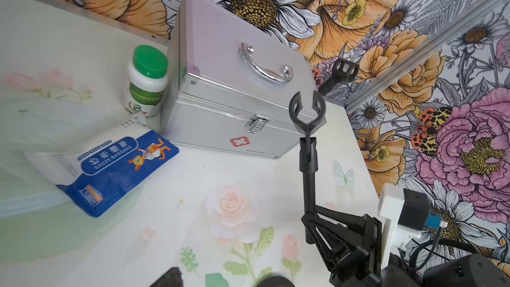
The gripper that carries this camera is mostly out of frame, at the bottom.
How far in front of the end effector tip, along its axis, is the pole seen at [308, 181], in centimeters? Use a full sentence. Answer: In the pointing direction, the distance still to close between the jaws and the pole seen at [308, 181] is 18.2 cm.
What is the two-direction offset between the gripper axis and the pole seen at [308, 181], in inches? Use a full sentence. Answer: To center the pole seen at [308, 181] on the tool axis, the gripper moves 1.2 in to the right and 2.5 in down.
